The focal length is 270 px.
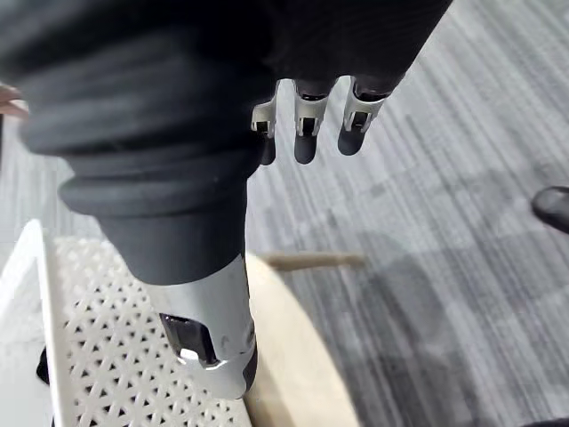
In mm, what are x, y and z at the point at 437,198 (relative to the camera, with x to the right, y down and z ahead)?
(329, -51, 551)

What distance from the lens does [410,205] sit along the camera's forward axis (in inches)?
22.71

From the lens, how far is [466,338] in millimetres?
490

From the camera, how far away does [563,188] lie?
0.447 m

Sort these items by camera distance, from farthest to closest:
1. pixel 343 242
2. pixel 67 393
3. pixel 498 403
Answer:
pixel 343 242 > pixel 498 403 > pixel 67 393

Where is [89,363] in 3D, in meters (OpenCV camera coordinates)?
(-0.123, 0.091, 0.175)

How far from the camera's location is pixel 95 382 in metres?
0.170

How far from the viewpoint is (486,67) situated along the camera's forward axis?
1.764 ft

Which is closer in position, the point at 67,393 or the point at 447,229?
the point at 67,393

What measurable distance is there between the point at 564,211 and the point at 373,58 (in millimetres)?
579

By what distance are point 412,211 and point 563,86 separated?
13.13 inches

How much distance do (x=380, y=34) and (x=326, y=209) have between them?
0.620 m

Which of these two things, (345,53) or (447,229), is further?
(447,229)

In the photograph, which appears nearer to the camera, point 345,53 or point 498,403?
point 345,53

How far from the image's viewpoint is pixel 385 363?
55.4 cm

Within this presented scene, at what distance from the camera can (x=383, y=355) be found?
1.831 ft

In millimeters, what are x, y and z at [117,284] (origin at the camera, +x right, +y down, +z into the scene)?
(-133, 50, 224)

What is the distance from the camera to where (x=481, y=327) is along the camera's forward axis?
0.481 m

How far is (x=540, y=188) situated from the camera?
18.37 inches

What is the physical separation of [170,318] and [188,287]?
0.012m

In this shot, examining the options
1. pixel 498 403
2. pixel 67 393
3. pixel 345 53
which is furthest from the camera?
pixel 498 403

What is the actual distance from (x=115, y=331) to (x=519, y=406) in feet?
2.015

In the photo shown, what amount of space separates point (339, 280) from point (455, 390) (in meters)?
0.288
